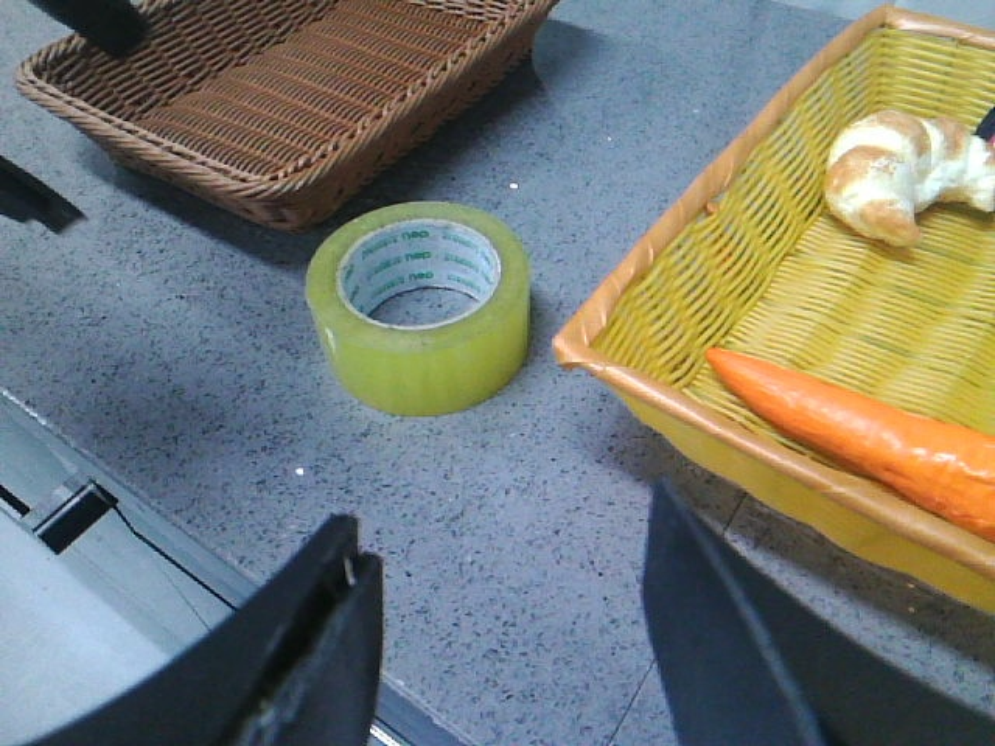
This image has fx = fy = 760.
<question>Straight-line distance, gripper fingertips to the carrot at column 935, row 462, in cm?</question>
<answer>24.6cm.</answer>
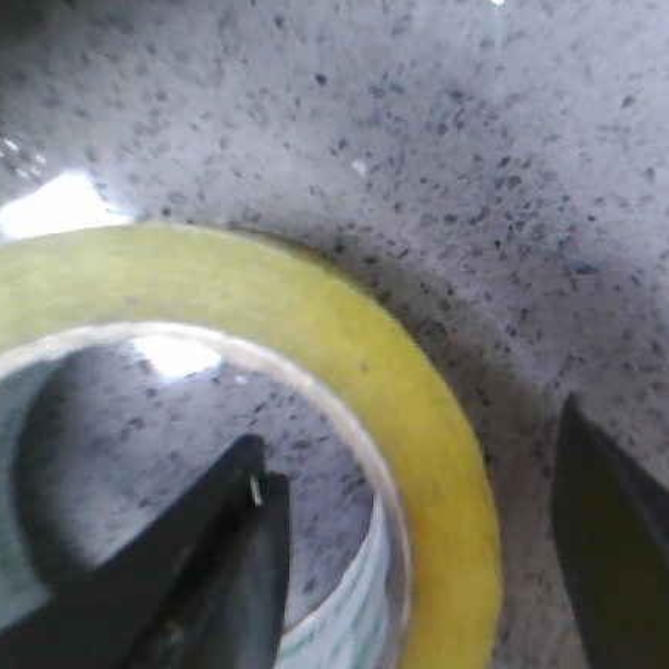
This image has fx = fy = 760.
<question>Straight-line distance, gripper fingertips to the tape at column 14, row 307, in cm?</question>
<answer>6.5cm.</answer>
